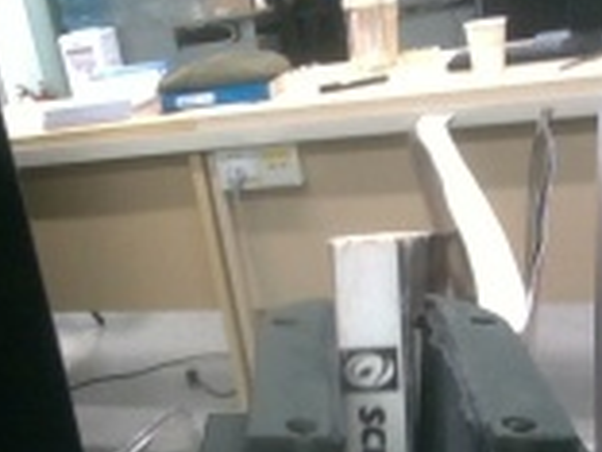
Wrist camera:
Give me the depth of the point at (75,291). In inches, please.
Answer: 73 in
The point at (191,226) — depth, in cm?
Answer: 170 cm
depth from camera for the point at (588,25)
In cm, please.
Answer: 182 cm
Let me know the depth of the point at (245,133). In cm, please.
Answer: 159 cm
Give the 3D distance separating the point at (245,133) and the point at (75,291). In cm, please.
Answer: 56 cm
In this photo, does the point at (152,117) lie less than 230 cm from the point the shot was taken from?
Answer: yes
